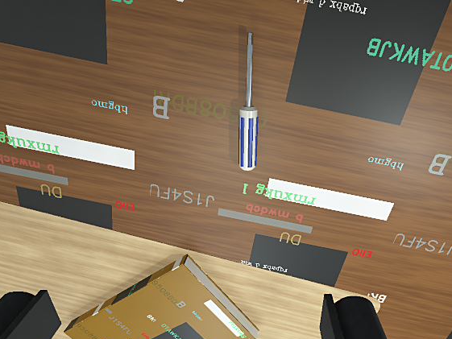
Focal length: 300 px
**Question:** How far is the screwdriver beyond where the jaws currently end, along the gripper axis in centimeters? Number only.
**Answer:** 24.1

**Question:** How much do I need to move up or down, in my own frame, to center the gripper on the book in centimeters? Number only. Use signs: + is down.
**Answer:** 30.6

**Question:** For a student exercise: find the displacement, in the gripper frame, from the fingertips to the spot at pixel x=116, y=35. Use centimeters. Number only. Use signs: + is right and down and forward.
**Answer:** [-12.1, -6.4, 26.9]

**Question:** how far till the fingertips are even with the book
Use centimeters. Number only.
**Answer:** 23.6

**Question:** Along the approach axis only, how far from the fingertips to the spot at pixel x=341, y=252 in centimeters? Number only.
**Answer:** 24.9

